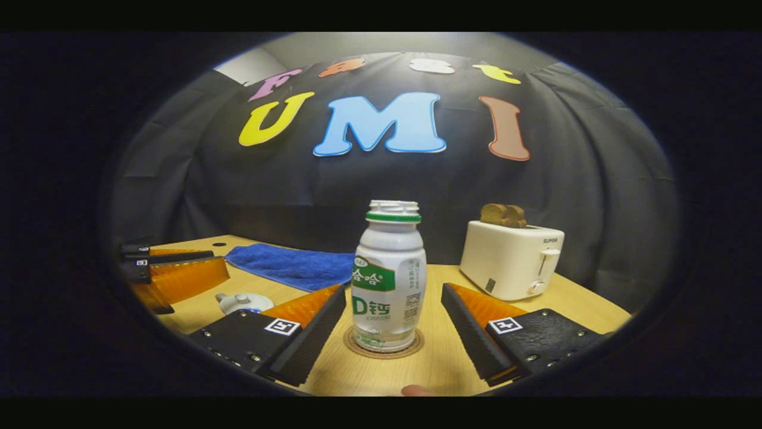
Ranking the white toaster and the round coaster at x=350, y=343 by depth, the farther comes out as the white toaster.
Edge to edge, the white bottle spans six centimetres.
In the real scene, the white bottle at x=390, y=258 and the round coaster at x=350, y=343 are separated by fourteen centimetres, point to point.
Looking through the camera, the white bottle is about twelve centimetres away.
